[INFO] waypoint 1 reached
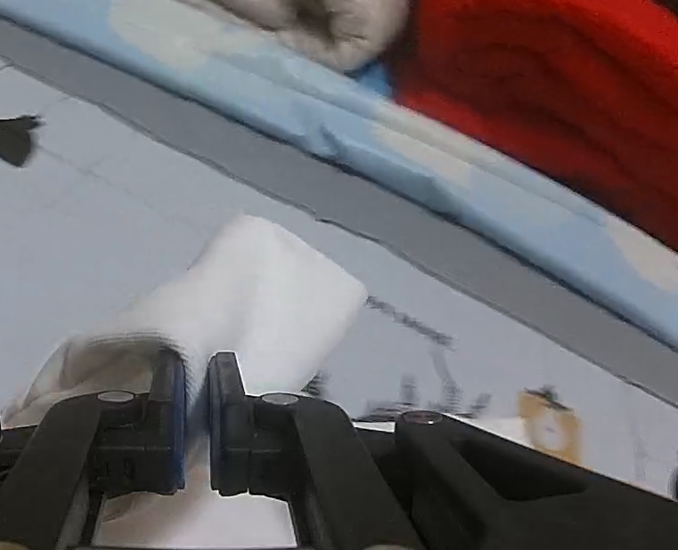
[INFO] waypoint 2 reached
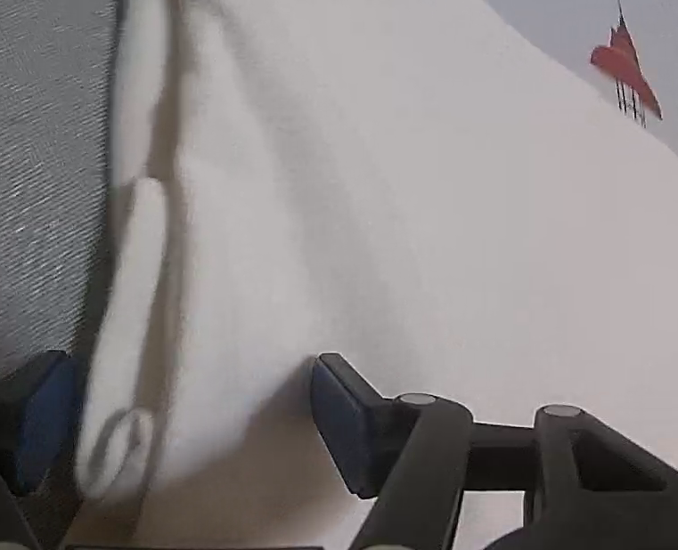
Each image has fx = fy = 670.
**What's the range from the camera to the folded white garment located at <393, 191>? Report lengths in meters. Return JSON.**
{"answer_m": 0.200}

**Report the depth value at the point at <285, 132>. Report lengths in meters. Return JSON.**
{"answer_m": 0.178}

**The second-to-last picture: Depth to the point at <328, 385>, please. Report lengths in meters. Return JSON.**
{"answer_m": 0.412}

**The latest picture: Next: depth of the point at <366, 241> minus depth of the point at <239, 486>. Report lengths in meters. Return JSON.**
{"answer_m": 0.031}

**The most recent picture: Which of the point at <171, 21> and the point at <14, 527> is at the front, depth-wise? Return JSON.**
{"answer": "point at <14, 527>"}

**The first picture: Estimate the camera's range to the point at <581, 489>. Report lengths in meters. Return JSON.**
{"answer_m": 0.081}

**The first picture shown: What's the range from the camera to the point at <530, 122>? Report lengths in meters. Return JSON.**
{"answer_m": 0.764}

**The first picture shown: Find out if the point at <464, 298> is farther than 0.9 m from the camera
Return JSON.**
{"answer": false}

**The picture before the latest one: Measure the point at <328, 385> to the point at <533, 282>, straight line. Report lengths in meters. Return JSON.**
{"answer_m": 0.292}

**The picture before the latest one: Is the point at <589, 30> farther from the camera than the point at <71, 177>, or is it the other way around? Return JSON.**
{"answer": "point at <589, 30>"}

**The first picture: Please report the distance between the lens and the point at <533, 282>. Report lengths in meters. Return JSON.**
{"answer_m": 0.621}

